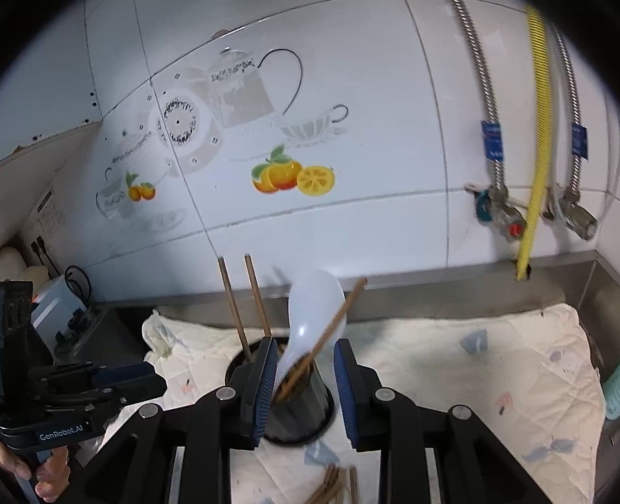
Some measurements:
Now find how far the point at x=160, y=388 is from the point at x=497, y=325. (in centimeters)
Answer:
41.1 cm
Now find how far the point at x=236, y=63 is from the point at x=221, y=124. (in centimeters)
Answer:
8.1 cm
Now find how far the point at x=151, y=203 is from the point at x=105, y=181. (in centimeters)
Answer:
12.2 cm
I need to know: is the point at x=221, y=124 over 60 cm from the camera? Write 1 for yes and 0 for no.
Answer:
0
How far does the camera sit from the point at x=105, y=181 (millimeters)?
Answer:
336 mm
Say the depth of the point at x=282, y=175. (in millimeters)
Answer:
300 mm
